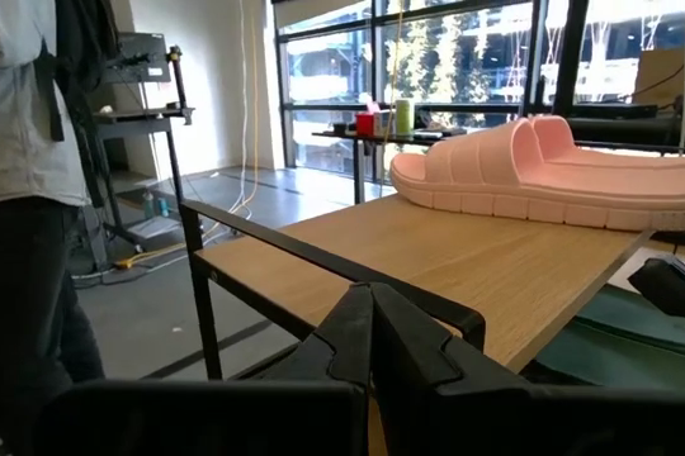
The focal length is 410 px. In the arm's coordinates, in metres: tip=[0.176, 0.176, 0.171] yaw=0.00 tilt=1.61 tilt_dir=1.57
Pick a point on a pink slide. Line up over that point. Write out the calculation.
Pink slide: at (482, 175)
Where the gripper would land: (369, 435)
Error right in the picture ≈ 0.097 m
Error up in the picture ≈ 0.193 m
Picture right, in the arm's axes = (cos(yaw), sin(yaw)) = (cos(0.00), sin(0.00)) = (1.000, 0.000)
Picture up, in the arm's axes = (-sin(yaw), cos(yaw)) = (0.000, 1.000)
Move = error right · picture right + error up · picture up = 0.097 · (1.000, 0.000) + 0.193 · (0.000, 1.000) = (0.097, 0.193) m
Target = tip + move = (0.176, 0.176) + (0.097, 0.193) = (0.273, 0.369) m
Distance to move = √(0.097² + 0.193²) = 0.216 m
Lined up before the move (within 0.02 m)? 0.216 ≥ 0.02, so no
